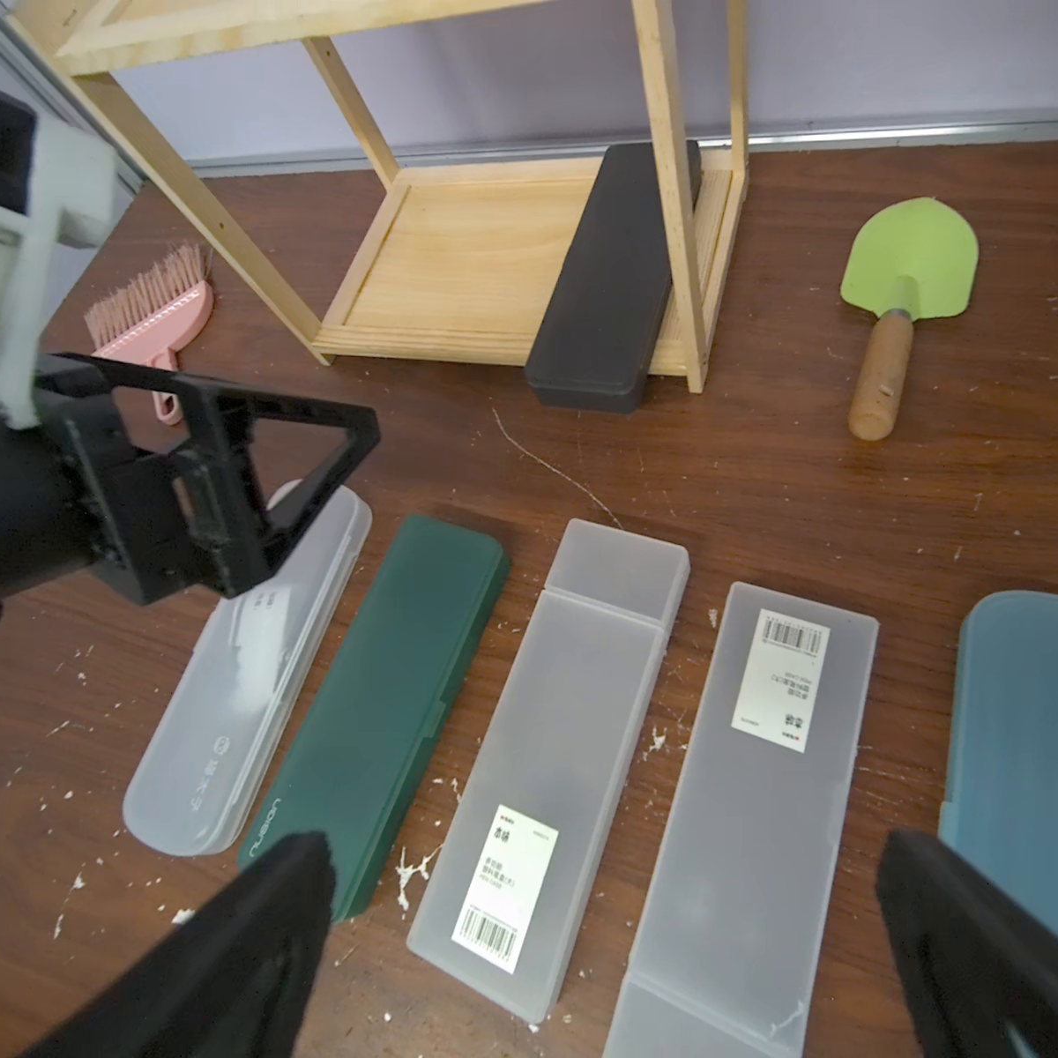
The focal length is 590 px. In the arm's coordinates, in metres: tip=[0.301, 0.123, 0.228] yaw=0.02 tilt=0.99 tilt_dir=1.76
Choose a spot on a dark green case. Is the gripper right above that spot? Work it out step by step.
Dark green case: pixel (364, 743)
Going straight down, the gripper lands at: (695, 881)
Error right in the image: about -0.172 m
Error up in the image: about 0.060 m
Image right, in the arm's axes = (cos(yaw), sin(yaw)) = (cos(0.02), sin(0.02)) = (1.000, 0.020)
Image up, in the arm's axes = (-sin(yaw), cos(yaw)) = (-0.020, 1.000)
Move = error right * image right + error up * image up = -0.172 * (1.000, 0.020) + 0.060 * (-0.020, 1.000) = (-0.173, 0.057) m
Target = tip + move = (0.301, 0.123) + (-0.173, 0.057) = (0.128, 0.180) m
Length of the move = sqrt((-0.173)^2 + 0.057^2) = 0.182 m
Lined up (within 0.02 m)? 0.182 >= 0.02, so no
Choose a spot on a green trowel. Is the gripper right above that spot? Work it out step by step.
Green trowel: pixel (911, 270)
Going straight down, the gripper lands at: (695, 881)
Error right in the image: about 0.162 m
Error up in the image: about 0.316 m
Image right, in the arm's axes = (cos(yaw), sin(yaw)) = (cos(0.02), sin(0.02)) = (1.000, 0.020)
Image up, in the arm's axes = (-sin(yaw), cos(yaw)) = (-0.020, 1.000)
Move = error right * image right + error up * image up = 0.162 * (1.000, 0.020) + 0.316 * (-0.020, 1.000) = (0.156, 0.319) m
Target = tip + move = (0.301, 0.123) + (0.156, 0.319) = (0.457, 0.442) m
Length of the move = sqrt(0.156^2 + 0.319^2) = 0.355 m
Lined up (within 0.02 m)? 0.355 >= 0.02, so no
